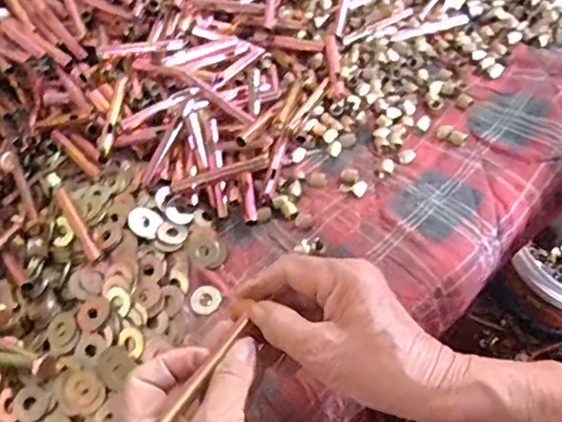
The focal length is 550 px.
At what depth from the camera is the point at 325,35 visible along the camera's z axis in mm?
568

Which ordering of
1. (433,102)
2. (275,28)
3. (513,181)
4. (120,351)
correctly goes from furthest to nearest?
(275,28) > (433,102) > (513,181) > (120,351)

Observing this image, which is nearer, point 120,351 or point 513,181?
point 120,351

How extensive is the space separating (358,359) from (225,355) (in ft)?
0.255

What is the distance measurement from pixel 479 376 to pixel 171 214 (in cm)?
28.1

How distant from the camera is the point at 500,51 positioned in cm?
53.3

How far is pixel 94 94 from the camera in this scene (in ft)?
1.684

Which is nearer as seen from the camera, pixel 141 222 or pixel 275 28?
pixel 141 222

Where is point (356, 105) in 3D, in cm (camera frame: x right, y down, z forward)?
(7.2, -10.0, 52.1)

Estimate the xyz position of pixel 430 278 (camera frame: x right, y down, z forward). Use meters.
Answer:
(0.114, 0.052, 0.420)

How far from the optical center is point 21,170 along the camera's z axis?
0.506 meters

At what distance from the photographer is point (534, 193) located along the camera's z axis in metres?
0.448

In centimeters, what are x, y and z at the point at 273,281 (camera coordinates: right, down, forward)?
(-0.5, 4.3, 33.4)

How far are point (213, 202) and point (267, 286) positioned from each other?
163 millimetres

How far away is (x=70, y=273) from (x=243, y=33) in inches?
12.56

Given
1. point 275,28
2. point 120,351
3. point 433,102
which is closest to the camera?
point 120,351

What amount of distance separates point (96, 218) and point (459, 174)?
31.0 cm

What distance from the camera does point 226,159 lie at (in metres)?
0.489

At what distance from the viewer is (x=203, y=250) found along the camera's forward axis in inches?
17.85

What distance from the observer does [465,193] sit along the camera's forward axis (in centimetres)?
45.1

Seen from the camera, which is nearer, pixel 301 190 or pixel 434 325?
pixel 434 325

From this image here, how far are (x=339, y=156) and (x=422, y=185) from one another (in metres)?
0.080

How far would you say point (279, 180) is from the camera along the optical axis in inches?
19.26
